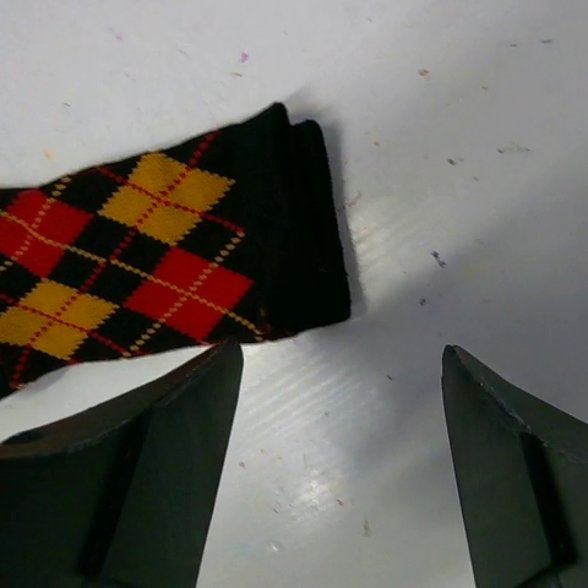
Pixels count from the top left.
Q: lateral offset of the argyle sock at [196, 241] from the end effector's fingertips.
A. left: 5.6 centimeters B. right: 5.6 centimeters
Answer:
A. left: 5.6 centimeters
How far does the TCP still need to travel forward to reach the level of the argyle sock?
A. 2.2 centimeters B. 4.8 centimeters
Answer:
B. 4.8 centimeters
